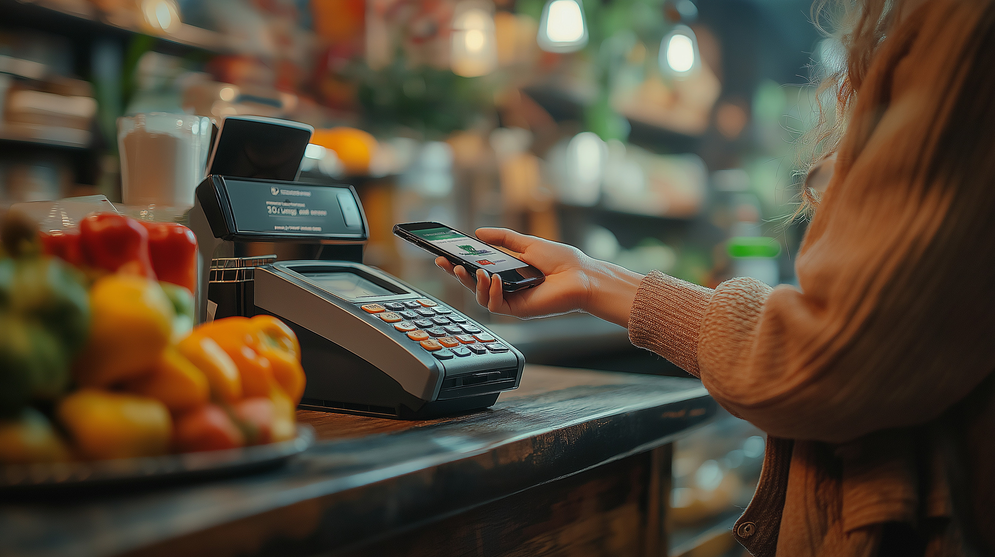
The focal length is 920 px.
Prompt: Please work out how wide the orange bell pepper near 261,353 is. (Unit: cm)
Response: 8.8 cm

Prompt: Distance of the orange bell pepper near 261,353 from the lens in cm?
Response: 72.6 cm

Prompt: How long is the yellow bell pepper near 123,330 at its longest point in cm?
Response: 8.2 cm

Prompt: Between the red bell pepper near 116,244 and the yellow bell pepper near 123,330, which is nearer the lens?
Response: the yellow bell pepper

